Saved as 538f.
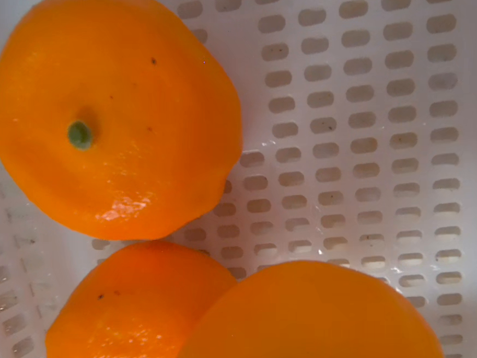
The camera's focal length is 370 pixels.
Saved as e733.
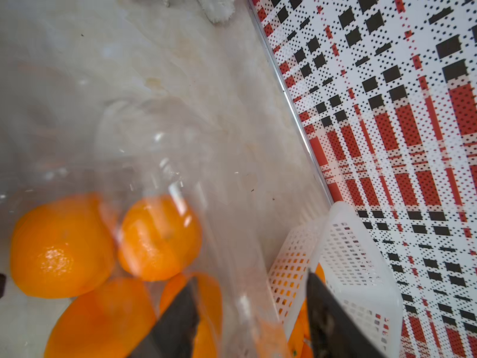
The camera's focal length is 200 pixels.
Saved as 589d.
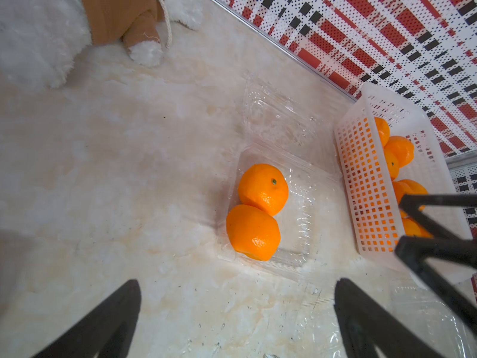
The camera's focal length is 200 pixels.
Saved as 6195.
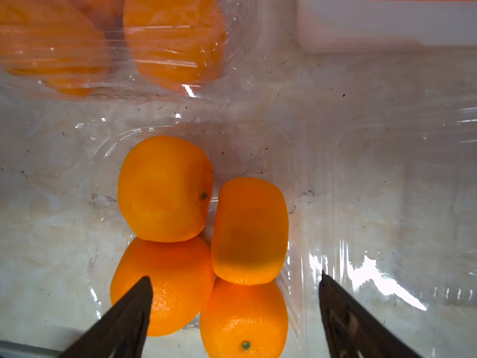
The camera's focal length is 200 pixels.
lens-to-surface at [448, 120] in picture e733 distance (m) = 0.28
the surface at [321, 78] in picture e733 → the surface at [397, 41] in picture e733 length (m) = 0.13
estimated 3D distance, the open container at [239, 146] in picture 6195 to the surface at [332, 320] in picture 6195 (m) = 0.14
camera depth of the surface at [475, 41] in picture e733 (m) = 0.23
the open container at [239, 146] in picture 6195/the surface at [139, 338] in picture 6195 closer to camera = surface at [139, 338] in picture 6195
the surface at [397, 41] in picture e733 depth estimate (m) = 0.28
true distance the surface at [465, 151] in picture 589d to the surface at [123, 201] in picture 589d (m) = 1.04
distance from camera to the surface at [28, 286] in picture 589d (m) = 0.19
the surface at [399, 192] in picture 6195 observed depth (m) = 0.21
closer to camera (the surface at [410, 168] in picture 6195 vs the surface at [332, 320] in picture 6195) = surface at [332, 320] in picture 6195
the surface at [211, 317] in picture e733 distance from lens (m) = 0.18
